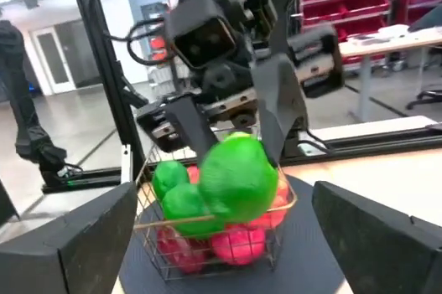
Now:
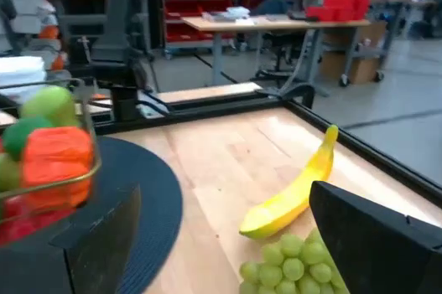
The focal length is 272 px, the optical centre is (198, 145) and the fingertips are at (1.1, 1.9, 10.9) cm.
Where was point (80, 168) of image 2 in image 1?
[280, 200]
